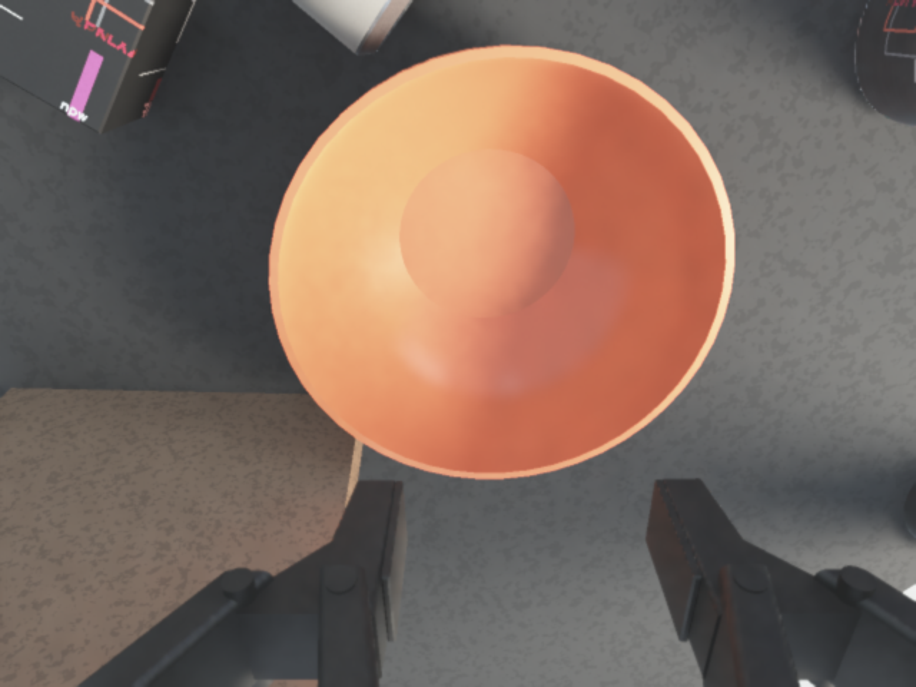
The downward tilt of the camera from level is 61 degrees.
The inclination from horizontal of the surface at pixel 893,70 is 90 degrees.
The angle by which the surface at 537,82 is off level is 57 degrees.
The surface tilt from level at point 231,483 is 90 degrees.
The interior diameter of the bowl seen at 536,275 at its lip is 6 in.
